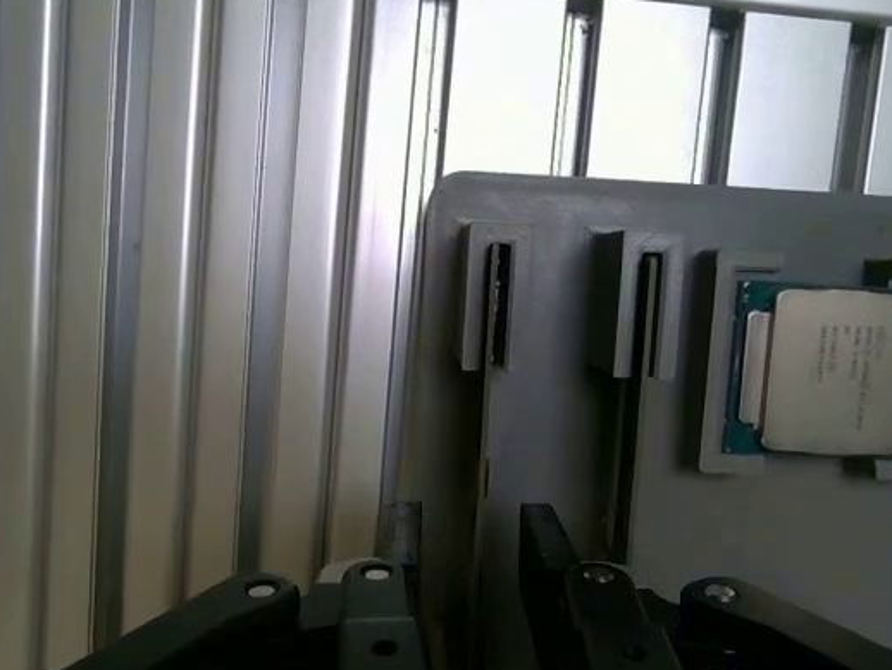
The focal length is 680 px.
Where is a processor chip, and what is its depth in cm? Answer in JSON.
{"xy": [841, 357], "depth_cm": 17.0}
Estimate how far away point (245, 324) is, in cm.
18.6
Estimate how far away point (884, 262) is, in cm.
17.6
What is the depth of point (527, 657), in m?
0.187
